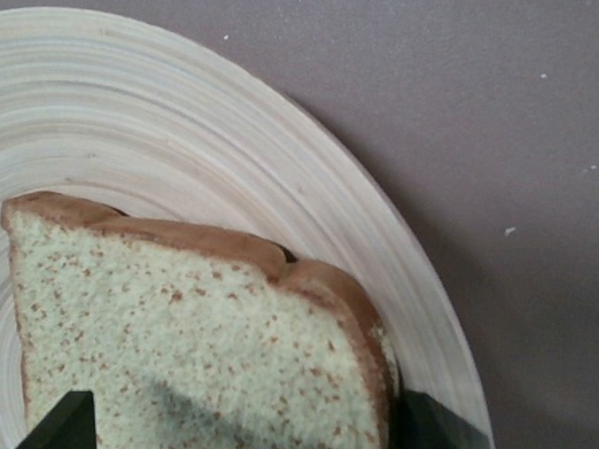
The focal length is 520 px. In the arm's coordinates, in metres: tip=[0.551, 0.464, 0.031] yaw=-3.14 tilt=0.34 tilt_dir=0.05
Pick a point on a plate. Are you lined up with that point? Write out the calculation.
Plate: at (122, 121)
Where the gripper would land: (252, 405)
Offset right in the picture ≈ -0.043 m
Offset up in the picture ≈ 0.090 m
Picture right, in the arm's axes = (cos(yaw), sin(yaw)) = (cos(-3.14), sin(-3.14)) = (-1.000, -0.002)
Picture up, in the arm's axes = (-sin(yaw), cos(yaw)) = (0.002, -1.000)
Move = offset right * picture right + offset up * picture up = -0.043 * (-1.000, -0.002) + 0.090 * (0.002, -1.000) = (0.043, -0.090) m
Target = tip + move = (0.551, 0.464) + (0.043, -0.090) = (0.594, 0.374) m
Length of the move = sqrt(0.043^2 + (-0.090)^2) = 0.100 m
Lined up (within 0.02 m)? 0.100 >= 0.02, so no
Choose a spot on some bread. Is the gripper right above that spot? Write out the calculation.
Bread: at (203, 347)
Where the gripper would land: (252, 405)
Offset right in the picture ≈ -0.013 m
Offset up in the picture ≈ 0.021 m
Picture right, in the arm's axes = (cos(yaw), sin(yaw)) = (cos(-3.14), sin(-3.14)) = (-1.000, -0.002)
Picture up, in the arm's axes = (-sin(yaw), cos(yaw)) = (0.002, -1.000)
Move = offset right * picture right + offset up * picture up = -0.013 * (-1.000, -0.002) + 0.021 * (0.002, -1.000) = (0.013, -0.021) m
Target = tip + move = (0.551, 0.464) + (0.013, -0.021) = (0.564, 0.443) m
Length of the move = sqrt(0.013^2 + (-0.021)^2) = 0.025 m
Lined up (within 0.02 m)? 0.025 >= 0.02, so no
